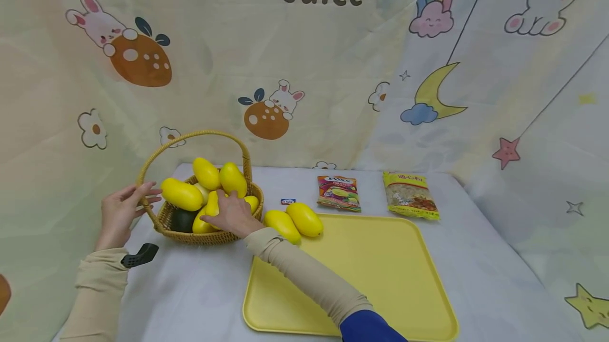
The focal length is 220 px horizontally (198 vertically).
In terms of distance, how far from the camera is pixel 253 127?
0.68m

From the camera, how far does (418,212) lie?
2.064 feet

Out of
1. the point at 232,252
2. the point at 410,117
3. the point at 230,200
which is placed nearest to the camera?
the point at 230,200

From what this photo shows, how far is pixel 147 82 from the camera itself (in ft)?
1.86

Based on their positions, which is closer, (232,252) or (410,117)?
(232,252)

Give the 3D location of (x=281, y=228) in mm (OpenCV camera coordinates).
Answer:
(-55, 162, 563)

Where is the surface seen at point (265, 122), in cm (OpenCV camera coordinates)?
(-11.1, -16.0, 65.8)

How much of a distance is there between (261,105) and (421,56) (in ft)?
1.41

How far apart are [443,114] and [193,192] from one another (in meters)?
0.74

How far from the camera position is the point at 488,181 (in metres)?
0.69

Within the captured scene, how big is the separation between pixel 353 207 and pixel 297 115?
1.111 feet

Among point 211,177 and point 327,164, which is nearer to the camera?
point 211,177

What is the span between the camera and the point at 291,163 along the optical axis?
799 millimetres

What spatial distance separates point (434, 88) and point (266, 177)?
0.59 m

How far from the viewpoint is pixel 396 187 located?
701 millimetres

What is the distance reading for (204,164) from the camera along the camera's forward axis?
61.1 centimetres

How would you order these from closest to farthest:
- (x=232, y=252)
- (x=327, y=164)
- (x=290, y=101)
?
(x=232, y=252)
(x=290, y=101)
(x=327, y=164)

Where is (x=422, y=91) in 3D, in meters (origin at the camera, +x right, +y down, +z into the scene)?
(0.326, -0.242, 0.608)

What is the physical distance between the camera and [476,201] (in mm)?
708

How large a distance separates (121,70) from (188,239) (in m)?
0.48

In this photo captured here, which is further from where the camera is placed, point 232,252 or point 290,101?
point 290,101

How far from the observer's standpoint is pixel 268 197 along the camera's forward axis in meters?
0.72

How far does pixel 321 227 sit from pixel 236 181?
255mm
